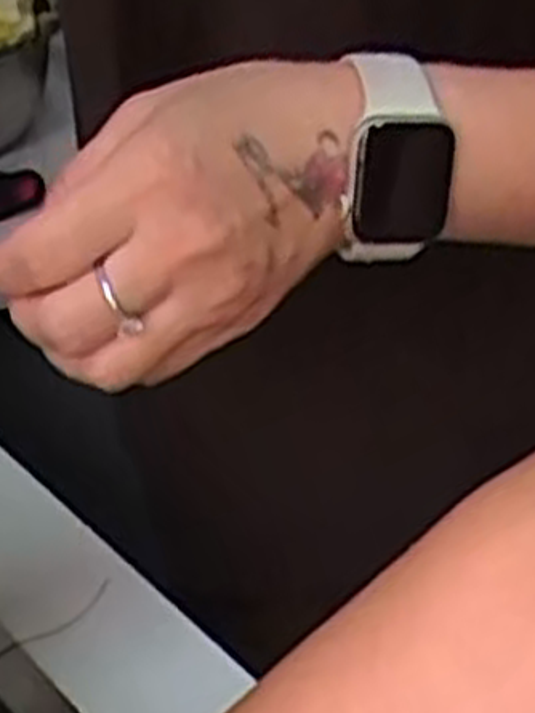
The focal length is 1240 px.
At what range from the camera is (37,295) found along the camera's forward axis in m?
0.362

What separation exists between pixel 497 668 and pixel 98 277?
0.516 ft

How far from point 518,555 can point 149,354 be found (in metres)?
0.122

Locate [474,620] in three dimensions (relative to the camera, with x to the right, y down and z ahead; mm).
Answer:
(57, 73, 337)

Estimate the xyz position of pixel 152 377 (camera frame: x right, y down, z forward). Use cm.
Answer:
(-3.5, 0.7, 38.2)

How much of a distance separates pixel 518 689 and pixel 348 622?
54 millimetres

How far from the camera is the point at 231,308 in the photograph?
0.375 m

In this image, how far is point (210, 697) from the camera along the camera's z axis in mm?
515

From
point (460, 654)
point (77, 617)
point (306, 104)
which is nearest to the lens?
point (460, 654)

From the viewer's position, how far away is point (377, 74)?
1.303 feet

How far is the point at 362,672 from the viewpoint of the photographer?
345mm

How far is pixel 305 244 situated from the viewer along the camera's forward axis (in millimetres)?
386

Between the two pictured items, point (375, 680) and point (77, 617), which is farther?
point (77, 617)

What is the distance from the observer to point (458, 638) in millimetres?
338

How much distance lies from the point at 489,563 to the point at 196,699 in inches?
8.44

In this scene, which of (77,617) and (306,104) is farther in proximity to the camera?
(77,617)

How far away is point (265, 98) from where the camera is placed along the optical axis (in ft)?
1.248

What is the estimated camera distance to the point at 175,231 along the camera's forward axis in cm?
35.3

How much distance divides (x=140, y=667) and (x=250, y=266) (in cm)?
22.6

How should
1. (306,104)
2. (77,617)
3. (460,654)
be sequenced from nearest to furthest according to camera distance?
(460,654)
(306,104)
(77,617)

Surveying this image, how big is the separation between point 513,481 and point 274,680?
92mm

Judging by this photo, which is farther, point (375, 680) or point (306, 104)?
point (306, 104)

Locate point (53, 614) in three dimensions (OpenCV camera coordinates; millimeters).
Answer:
(-97, 117, 551)
